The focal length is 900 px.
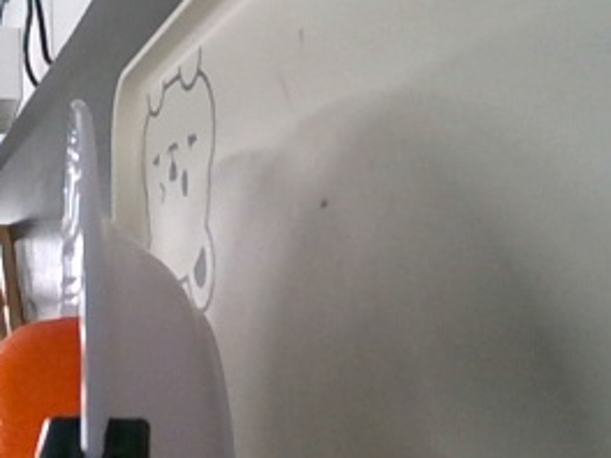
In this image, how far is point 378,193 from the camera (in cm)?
20.4

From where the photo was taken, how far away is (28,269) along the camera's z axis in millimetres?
873

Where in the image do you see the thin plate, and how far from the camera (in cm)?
(167,327), 19.0 cm

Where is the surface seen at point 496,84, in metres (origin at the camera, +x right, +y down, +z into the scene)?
(0.033, -0.026, 0.166)

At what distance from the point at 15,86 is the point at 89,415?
0.96 meters

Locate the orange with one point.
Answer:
[28, 408]

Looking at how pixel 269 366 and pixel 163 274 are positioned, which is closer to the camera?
pixel 163 274

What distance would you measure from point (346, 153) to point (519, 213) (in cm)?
6.5

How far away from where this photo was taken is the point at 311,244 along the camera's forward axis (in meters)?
0.24

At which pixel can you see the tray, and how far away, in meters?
(503, 72), 0.163 meters

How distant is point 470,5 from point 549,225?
0.149 ft

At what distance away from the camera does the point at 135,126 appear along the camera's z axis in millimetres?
425

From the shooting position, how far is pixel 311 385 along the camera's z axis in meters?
0.24

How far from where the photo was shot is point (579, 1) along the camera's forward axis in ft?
0.48

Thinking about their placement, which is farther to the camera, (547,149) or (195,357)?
(195,357)

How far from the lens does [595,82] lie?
14.3 cm

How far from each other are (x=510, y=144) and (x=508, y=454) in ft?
0.17

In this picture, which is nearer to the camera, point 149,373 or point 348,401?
point 149,373

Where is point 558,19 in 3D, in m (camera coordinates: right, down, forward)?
(0.040, -0.034, 0.150)

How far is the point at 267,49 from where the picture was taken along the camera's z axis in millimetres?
264
